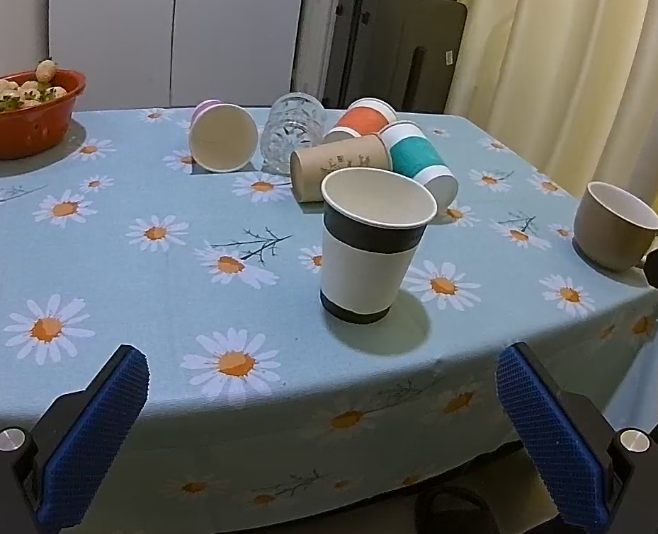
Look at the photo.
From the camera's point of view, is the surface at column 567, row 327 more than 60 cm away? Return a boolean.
False
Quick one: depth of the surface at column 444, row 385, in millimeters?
The surface at column 444, row 385 sits about 309 mm away.
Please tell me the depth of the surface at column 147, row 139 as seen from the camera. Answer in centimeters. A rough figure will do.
Maybe 50 cm.
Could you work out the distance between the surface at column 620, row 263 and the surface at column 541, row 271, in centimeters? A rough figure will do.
11 cm or so.
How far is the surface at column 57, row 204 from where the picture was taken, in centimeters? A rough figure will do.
Estimated at 36 cm.
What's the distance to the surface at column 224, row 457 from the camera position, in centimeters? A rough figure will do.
Depth: 27 cm.
